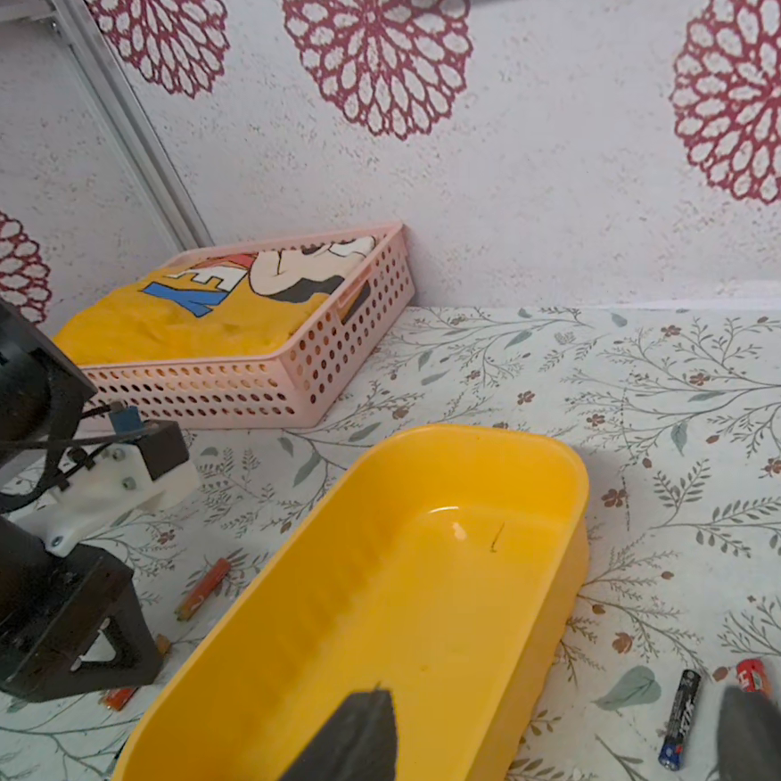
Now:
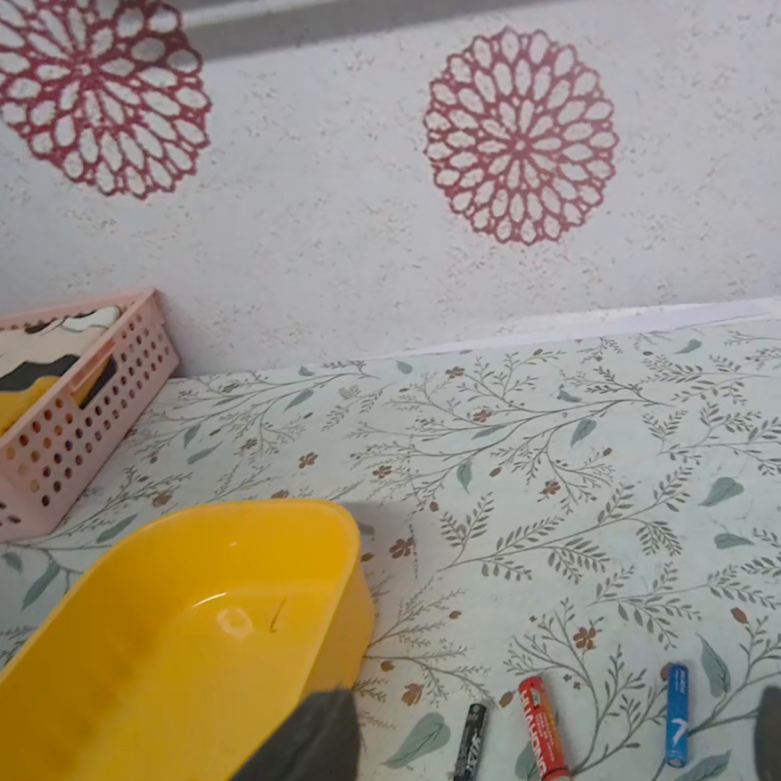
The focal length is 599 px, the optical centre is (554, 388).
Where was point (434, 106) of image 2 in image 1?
[688, 48]
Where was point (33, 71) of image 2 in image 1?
[330, 20]
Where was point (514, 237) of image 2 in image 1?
[752, 194]
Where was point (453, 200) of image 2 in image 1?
[692, 150]
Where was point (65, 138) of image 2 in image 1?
[348, 81]
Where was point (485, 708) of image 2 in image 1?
[699, 676]
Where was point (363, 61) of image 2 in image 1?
[622, 1]
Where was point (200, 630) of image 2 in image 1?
[431, 536]
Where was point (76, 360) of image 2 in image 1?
[342, 281]
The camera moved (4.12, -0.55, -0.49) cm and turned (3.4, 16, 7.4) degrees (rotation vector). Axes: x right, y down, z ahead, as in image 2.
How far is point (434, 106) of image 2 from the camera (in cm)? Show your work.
Same point in image 1: (688, 48)
Lens distortion: small, but non-square pixels can throw off triangulation
Depth ≈ 51.3 cm
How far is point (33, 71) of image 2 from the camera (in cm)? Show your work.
Same point in image 1: (330, 20)
Lens distortion: small, but non-square pixels can throw off triangulation
Depth ≈ 51.3 cm
